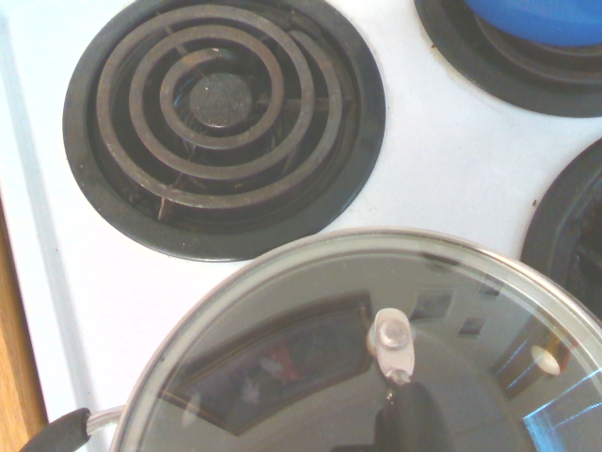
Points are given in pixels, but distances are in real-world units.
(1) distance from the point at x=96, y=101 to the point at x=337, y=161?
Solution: 13.9 cm.
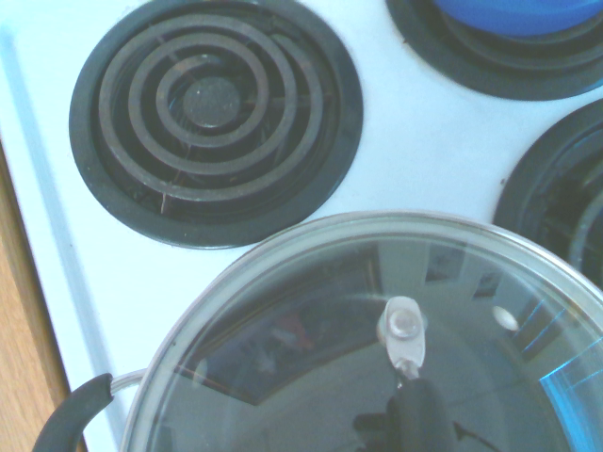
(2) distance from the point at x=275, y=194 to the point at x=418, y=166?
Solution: 9.0 cm.
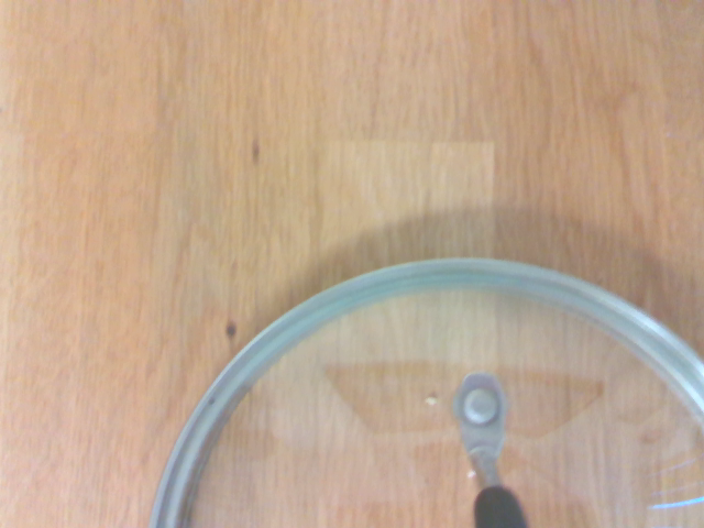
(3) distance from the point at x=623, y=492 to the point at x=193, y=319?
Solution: 13.2 cm.
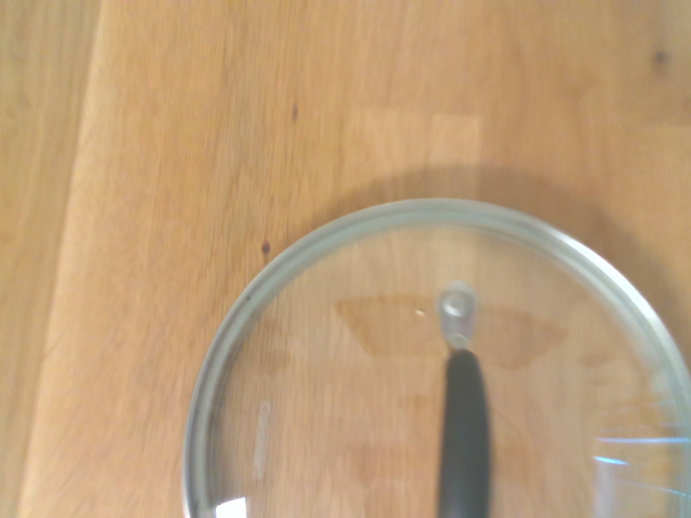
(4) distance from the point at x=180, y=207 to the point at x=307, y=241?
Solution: 4.9 cm.
